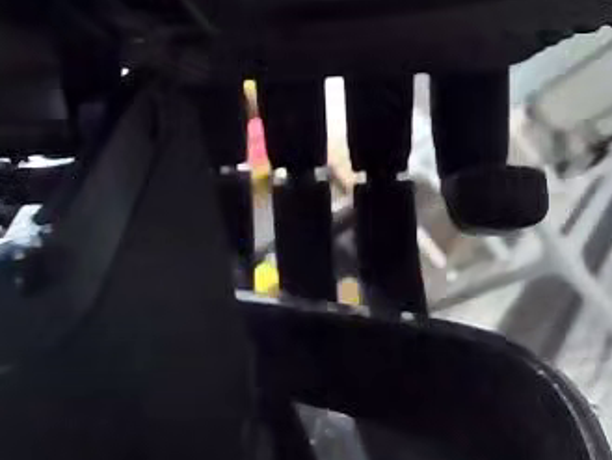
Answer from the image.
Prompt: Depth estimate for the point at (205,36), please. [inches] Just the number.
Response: 2.6

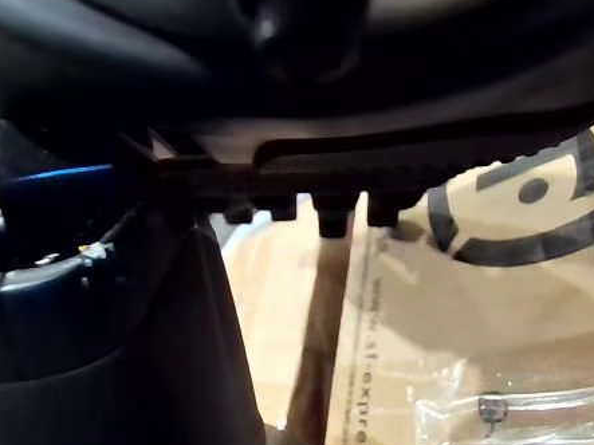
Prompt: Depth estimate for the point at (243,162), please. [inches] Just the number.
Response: 2.6

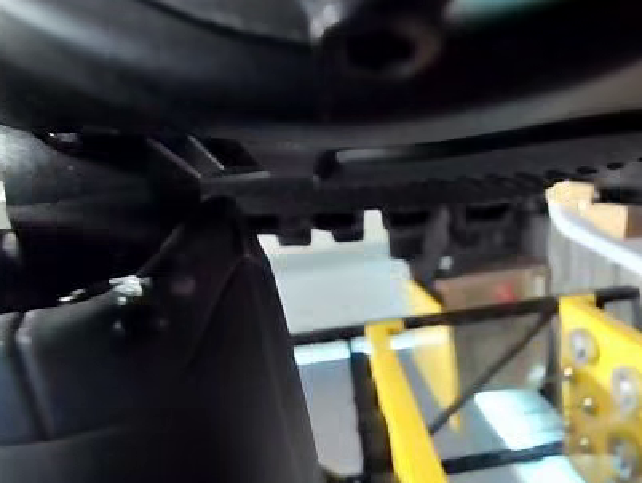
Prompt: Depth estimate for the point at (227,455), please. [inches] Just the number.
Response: 2.6

